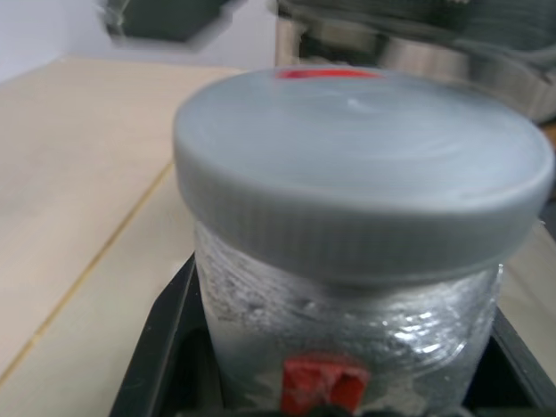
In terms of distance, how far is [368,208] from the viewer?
0.072 m

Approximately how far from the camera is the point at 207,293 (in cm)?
7.2

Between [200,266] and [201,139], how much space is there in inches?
1.29

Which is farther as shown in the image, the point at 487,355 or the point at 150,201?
the point at 150,201

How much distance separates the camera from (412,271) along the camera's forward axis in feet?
0.237

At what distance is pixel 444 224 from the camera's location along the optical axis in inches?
3.14

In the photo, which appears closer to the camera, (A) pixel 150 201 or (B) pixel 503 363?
(B) pixel 503 363

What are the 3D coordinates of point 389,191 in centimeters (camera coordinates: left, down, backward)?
(-2.4, -0.4, -7.7)

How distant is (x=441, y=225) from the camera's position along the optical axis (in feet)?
0.260

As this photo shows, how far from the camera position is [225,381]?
6.3 centimetres

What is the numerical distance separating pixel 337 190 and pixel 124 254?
265 mm

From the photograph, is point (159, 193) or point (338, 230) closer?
point (338, 230)

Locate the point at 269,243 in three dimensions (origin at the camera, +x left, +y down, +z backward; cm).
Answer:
(0.2, 0.7, -7.1)

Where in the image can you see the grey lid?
[363,170]

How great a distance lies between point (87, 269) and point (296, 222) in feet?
0.867

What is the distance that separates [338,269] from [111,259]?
0.266 m

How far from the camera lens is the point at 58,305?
0.252 meters

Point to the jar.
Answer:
(347, 322)

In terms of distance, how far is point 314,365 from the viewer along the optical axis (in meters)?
0.061
